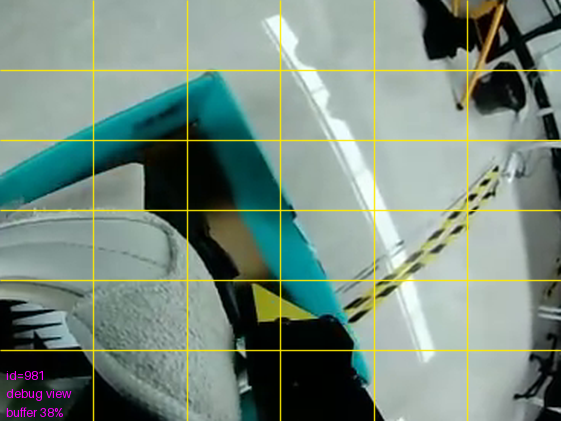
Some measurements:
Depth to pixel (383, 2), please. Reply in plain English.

Close to 1.36 m.

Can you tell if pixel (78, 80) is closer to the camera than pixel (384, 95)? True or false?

True

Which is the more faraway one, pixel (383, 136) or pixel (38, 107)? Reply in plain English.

Looks like pixel (383, 136).

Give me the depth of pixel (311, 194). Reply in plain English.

Close to 1.24 m.

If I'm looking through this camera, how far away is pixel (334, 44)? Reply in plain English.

1.27 m from the camera.

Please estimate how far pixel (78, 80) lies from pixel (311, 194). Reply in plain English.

The distance is about 0.99 m.

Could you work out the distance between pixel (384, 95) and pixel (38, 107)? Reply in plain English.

Straight line: 1.44 m.

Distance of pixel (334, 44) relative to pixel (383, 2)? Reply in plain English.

It comes to 0.47 m.

